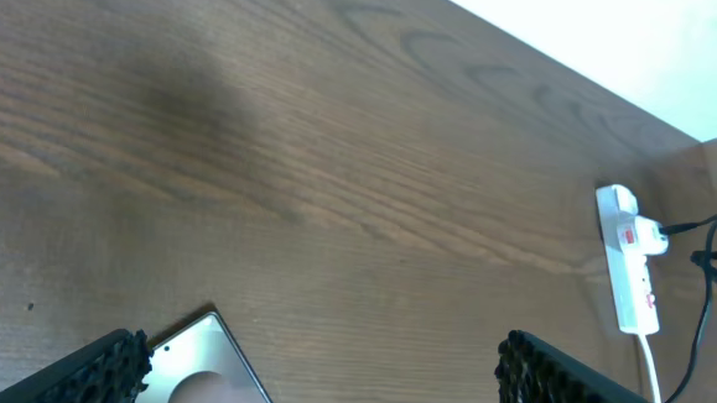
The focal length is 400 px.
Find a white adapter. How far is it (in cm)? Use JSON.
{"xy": [633, 236], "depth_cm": 52.1}
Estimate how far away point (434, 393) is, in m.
0.37
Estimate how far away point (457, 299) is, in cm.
41.0
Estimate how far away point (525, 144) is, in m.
0.54
